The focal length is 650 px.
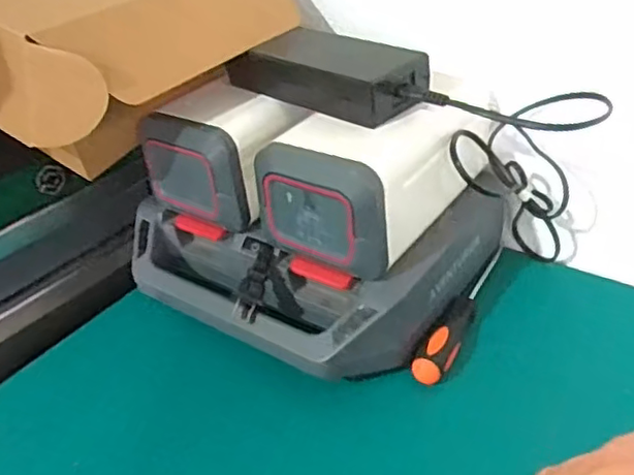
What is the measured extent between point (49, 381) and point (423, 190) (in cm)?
35.8

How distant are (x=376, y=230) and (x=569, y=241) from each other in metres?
0.228

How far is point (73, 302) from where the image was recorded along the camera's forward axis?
667 mm

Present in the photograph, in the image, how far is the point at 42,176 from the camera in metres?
0.606

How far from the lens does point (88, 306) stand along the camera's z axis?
0.663 metres

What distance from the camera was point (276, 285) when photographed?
52.9 centimetres

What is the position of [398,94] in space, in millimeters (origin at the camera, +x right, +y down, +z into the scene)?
(61, -108, 489)

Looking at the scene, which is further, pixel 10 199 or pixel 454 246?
pixel 10 199

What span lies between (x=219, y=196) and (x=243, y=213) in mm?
24

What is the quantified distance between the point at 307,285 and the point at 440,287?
0.108m

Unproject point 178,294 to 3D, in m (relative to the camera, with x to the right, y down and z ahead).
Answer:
(-0.127, 0.053, 0.591)

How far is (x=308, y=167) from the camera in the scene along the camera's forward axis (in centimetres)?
46.1

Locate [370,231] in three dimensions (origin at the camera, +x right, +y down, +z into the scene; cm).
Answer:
(3.7, -0.4, 45.3)

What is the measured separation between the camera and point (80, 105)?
0.535m

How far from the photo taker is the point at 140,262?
584 millimetres

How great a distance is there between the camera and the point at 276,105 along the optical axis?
0.541 m

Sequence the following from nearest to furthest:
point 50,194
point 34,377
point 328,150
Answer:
point 328,150, point 34,377, point 50,194

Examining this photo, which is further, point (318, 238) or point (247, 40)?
point (247, 40)

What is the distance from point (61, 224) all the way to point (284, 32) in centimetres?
29.1

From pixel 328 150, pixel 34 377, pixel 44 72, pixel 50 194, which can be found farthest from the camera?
pixel 50 194

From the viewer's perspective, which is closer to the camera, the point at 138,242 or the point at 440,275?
the point at 440,275

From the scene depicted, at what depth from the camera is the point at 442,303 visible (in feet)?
1.708
